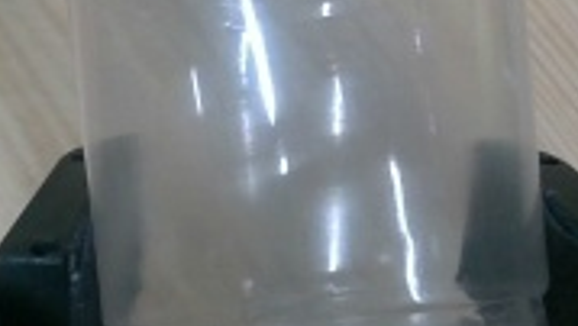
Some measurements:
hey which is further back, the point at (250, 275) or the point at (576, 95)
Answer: point at (576, 95)
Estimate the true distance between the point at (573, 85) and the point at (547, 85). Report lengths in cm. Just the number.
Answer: 0.7
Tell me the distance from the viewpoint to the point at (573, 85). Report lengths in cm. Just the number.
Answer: 19.2
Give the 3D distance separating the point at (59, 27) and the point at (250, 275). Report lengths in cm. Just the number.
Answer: 12.1
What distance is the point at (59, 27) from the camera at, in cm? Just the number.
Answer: 16.6
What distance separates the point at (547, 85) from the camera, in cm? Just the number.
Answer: 19.0
